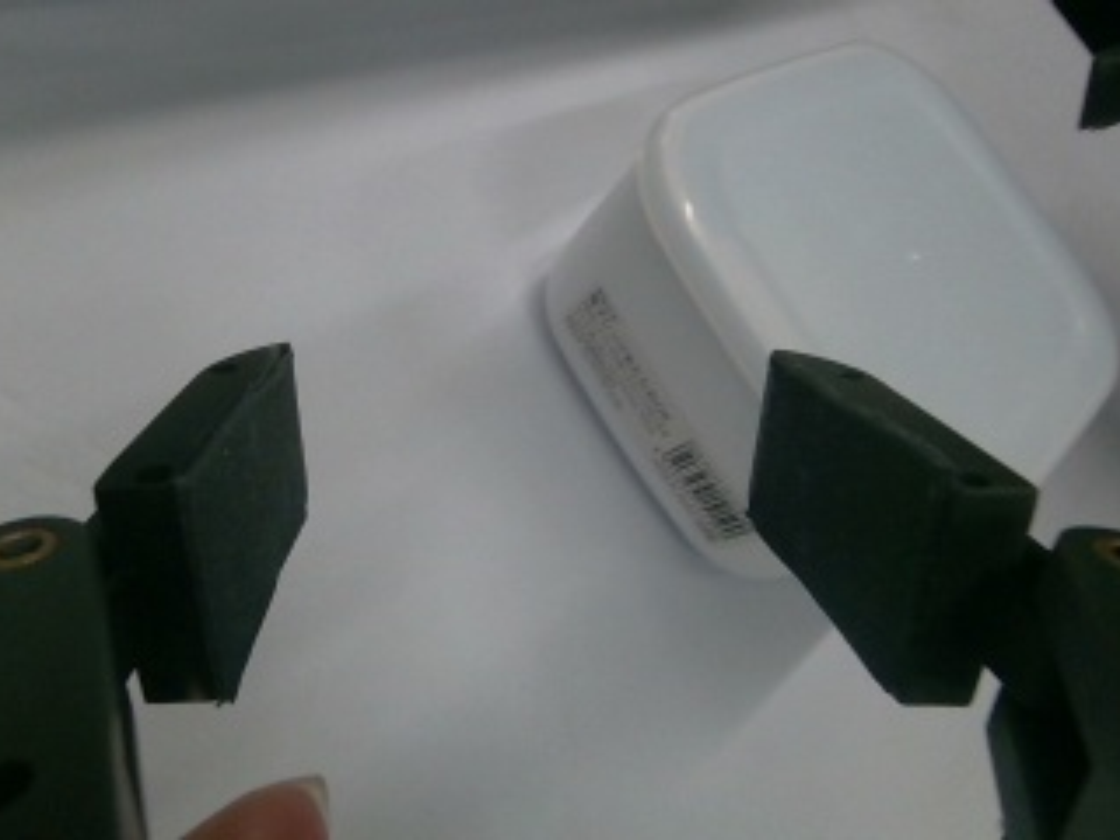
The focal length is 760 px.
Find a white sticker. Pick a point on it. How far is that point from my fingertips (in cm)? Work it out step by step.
Where the fingertips would meet: at (513, 387), depth ≈ 10.8 cm
White sticker: at (596, 323), depth ≈ 18.5 cm
Forward = object depth - fingertip depth = 18.5 - 10.8 = 7.7 cm
Right of the fingertips ≈ 2.4 cm
Down from the fingertips ≈ -1.9 cm
Total distance = √(forward² + right² + down²) = √(7.7² + 2.4² + (-1.9)²) = 8.3 cm
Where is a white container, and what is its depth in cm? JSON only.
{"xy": [817, 225], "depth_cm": 16.6}
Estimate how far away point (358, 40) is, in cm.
21.9
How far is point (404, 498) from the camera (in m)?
0.17
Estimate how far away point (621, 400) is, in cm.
19.1
